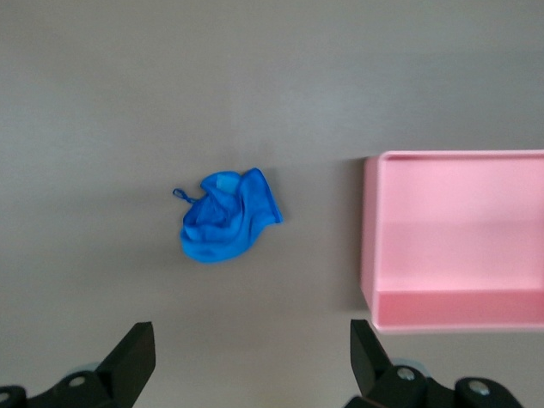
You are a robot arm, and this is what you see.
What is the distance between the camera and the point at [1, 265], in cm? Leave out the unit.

54.3

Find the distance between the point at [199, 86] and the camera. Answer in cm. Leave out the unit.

49.3

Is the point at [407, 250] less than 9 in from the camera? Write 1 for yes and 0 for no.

0

